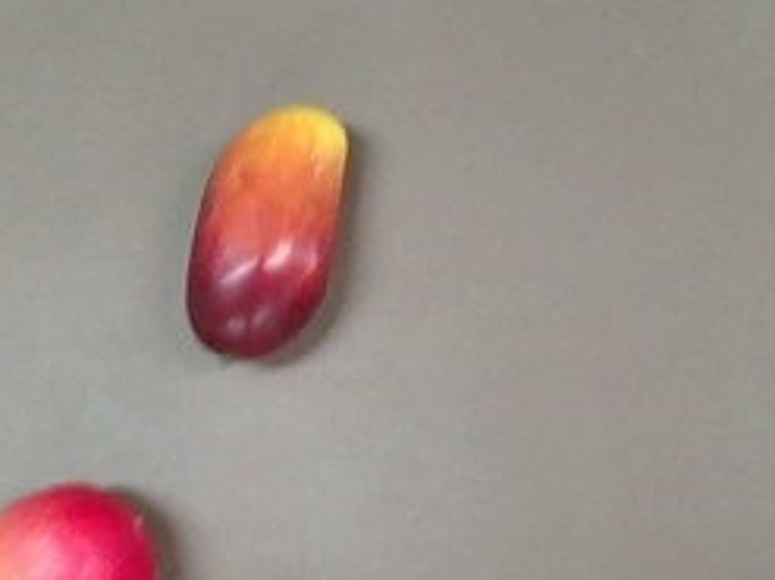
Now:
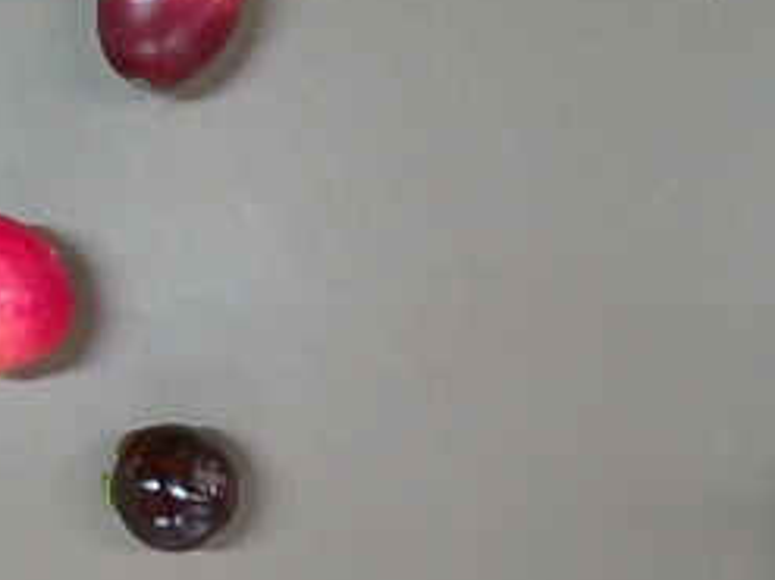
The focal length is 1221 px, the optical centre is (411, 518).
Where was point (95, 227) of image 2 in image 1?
[181, 491]
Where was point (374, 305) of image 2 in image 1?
[458, 571]
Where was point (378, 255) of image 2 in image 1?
[462, 521]
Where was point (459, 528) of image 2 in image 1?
out of view
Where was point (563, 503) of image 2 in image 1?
out of view
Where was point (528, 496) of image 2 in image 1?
out of view
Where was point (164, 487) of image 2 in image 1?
out of view
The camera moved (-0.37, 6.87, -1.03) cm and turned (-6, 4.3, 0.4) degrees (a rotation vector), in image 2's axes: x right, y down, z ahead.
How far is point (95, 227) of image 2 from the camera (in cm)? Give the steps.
Same point in image 1: (181, 491)
Lens distortion: small
With the camera's turn undone = (181, 491) rotated by (6, -4.3, -0.4) degrees = (82, 363)
Disparity in y = 363 - 227 = 136 px
Pixels from centre = 363 - 518 = -155 px
Depth = (focal length * move down - pixels from centre * move ahead) / disparity = (1221 * 6.87 - (-155) * (-1.03)) / 136 = (8388.27 - 159.65) / 136 = 8228.62 / 136 = 60.5 cm
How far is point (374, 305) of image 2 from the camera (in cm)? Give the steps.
Same point in image 1: (458, 571)
Lens distortion: small
With the camera's turn undone = (458, 571) rotated by (6, -4.3, -0.4) degrees = (366, 443)
Disparity in y = 443 - 305 = 138 px
Pixels from centre = 443 - 518 = -75 px
Depth = (focal length * move down - pixels from centre * move ahead) / disparity = (1221 * 6.87 - (-75) * (-1.03)) / 138 = (8388.27 - 77.25) / 138 = 8311.02 / 138 = 60.2 cm
